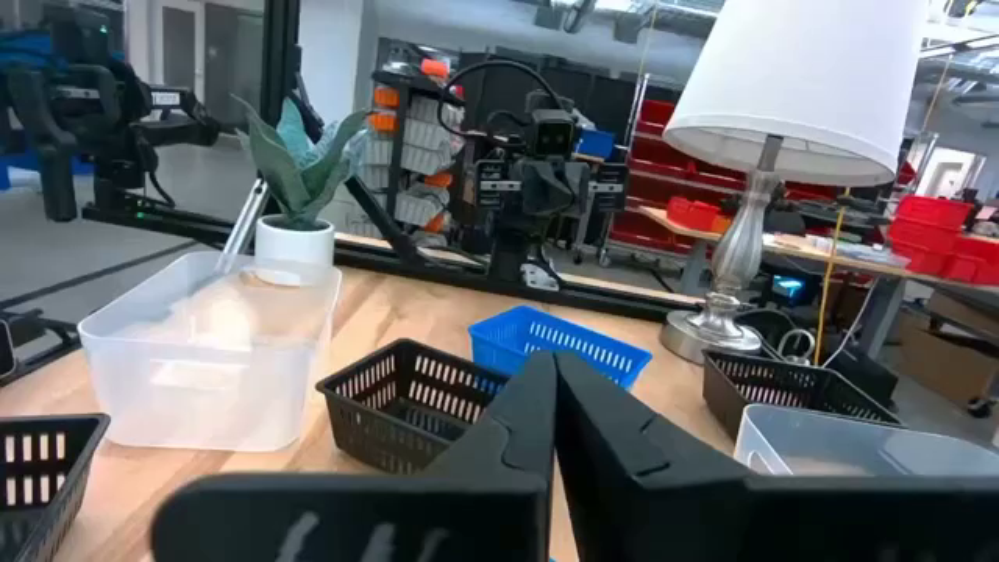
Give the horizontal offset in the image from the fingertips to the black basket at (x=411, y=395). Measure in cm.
Left 8.7 cm
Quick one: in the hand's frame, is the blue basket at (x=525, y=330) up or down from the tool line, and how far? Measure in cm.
Down 18.6 cm
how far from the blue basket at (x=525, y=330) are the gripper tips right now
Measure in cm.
44.5 cm
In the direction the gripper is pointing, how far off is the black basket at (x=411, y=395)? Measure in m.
0.274 m
